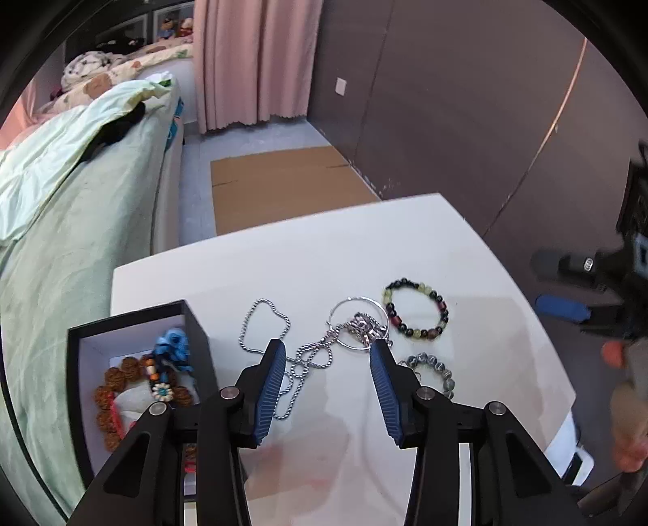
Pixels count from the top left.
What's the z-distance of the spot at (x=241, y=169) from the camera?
103.1 cm
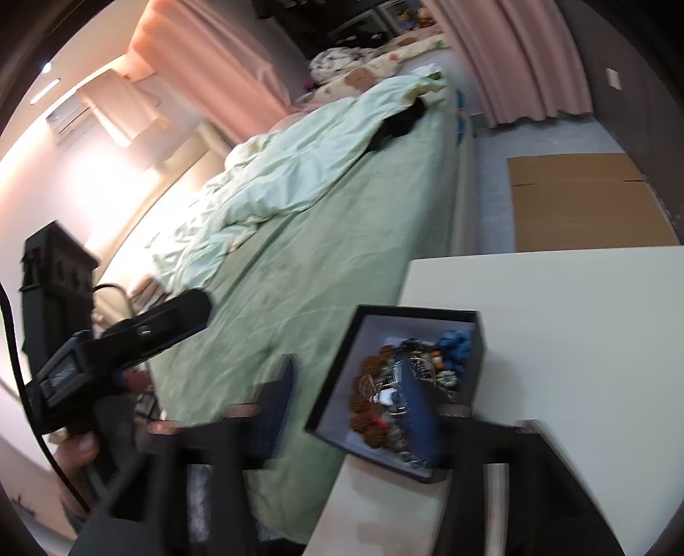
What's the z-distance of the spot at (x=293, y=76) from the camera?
148.1 cm
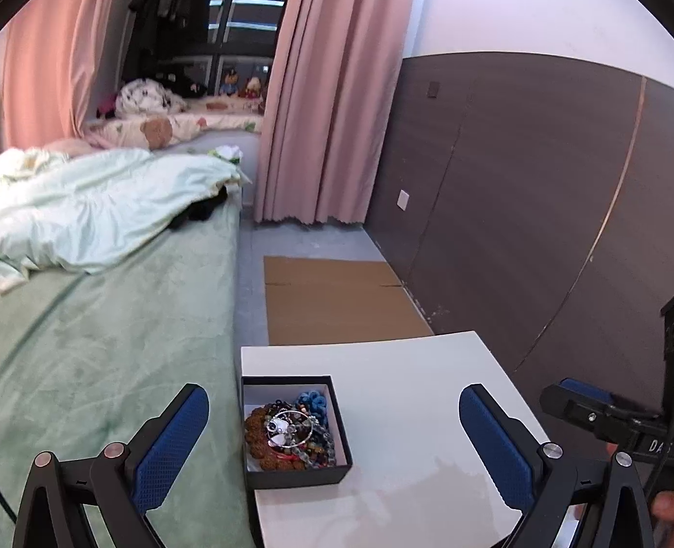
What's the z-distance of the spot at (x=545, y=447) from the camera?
6.0 cm
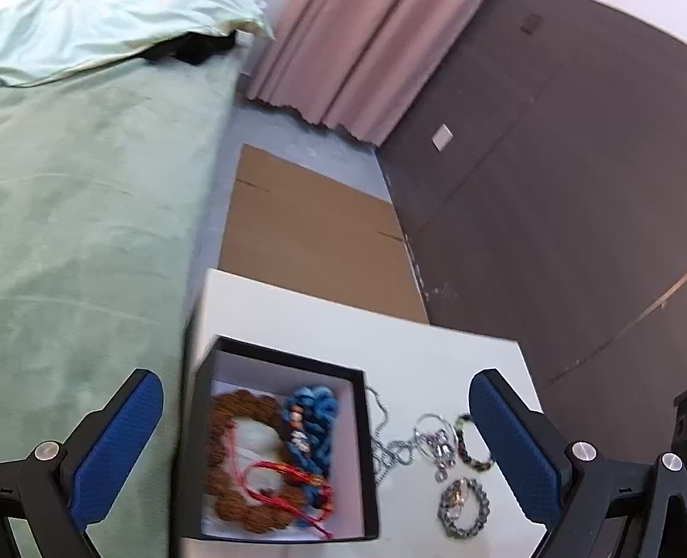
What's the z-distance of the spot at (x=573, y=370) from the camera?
69.6 cm
